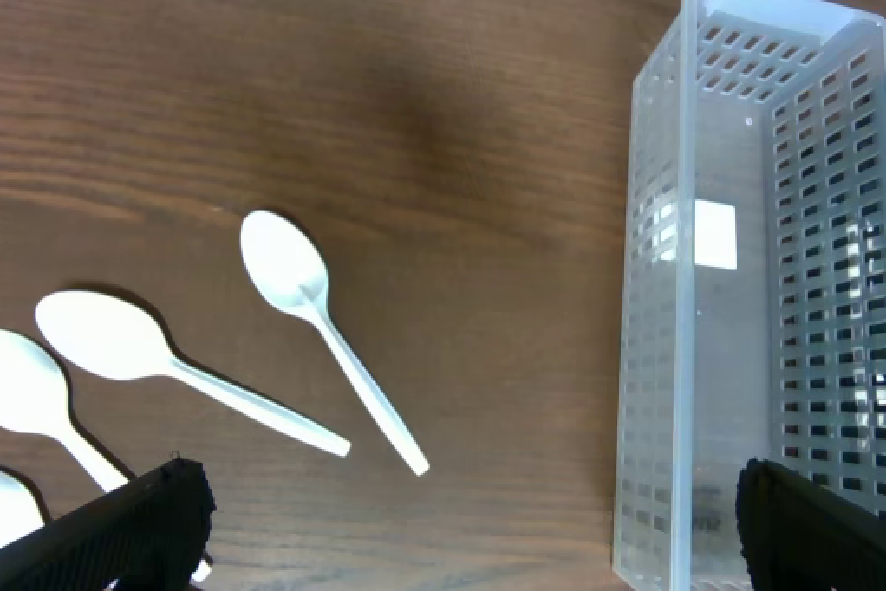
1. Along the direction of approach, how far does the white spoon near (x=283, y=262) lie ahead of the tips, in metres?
0.218
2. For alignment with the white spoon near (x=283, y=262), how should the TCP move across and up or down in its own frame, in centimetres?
10.2 to the left / 5.1 down
